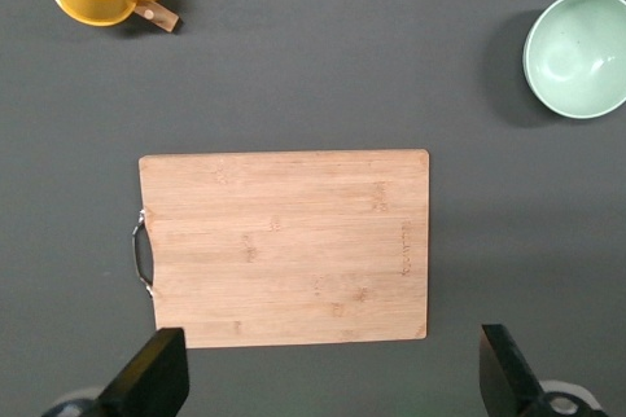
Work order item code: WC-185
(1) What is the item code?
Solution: The item code is WC-185.
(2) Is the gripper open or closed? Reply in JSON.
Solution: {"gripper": "open"}
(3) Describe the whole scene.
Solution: The camera looks down on a plain gray surface with a light wooden board in the middle. A pale green bowl is partly visible at the top right, and a yellow item with a wooden handle is cut off at the top left. Two black gripper fingers reach in from the bottom corners.
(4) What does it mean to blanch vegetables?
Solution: Boil briefly, then chill in ice water.
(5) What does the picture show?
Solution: A wooden cutting board with a metal handle lies on a gray surface, with a pale green bowl and part of a yellow object with a wooden handle near the top and two dark gripper fingers at the bottom.
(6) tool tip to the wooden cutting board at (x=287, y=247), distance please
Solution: 44.2 cm.
